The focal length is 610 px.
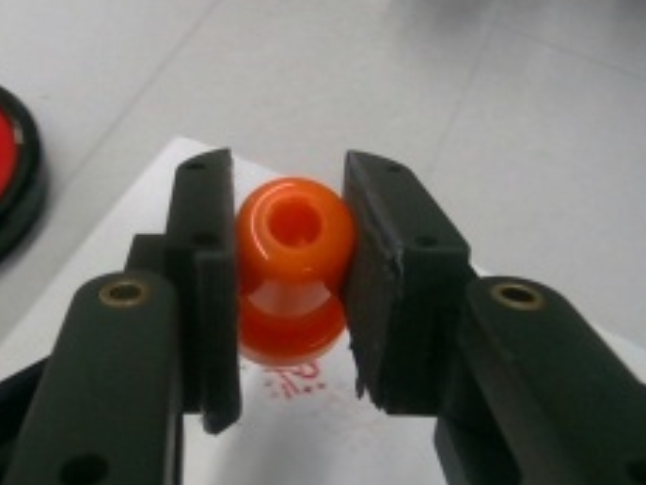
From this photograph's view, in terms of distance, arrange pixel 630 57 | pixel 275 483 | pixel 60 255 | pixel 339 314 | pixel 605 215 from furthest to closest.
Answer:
1. pixel 630 57
2. pixel 605 215
3. pixel 60 255
4. pixel 275 483
5. pixel 339 314

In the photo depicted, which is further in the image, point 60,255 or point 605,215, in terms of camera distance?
point 605,215

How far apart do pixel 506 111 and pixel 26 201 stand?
15.2 centimetres

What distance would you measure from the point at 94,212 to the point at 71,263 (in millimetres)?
17

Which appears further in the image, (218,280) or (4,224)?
(4,224)

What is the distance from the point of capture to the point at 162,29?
0.21 m

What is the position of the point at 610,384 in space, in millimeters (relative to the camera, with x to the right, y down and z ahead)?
(28, 14, 64)

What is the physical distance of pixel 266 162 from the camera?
184 millimetres

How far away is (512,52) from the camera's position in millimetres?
227

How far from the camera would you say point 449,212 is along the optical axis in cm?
18.5

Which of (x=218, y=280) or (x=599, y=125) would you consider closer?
(x=218, y=280)

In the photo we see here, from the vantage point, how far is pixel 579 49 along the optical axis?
0.768 ft

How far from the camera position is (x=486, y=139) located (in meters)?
0.20

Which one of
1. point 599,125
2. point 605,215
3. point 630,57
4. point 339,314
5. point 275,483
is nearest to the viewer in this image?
point 339,314

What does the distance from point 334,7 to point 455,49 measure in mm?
46

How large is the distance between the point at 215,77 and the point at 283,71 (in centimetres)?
2.3

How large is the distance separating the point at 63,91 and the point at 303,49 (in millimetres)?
81

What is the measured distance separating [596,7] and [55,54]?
20.1cm

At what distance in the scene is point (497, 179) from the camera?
0.20 metres

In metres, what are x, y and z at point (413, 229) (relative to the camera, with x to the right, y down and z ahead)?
(0.012, -0.002, 0.087)

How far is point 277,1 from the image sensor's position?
0.733 ft

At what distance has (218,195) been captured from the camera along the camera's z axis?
0.298ft

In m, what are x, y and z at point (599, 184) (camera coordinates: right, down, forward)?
(0.084, -0.018, 0.200)
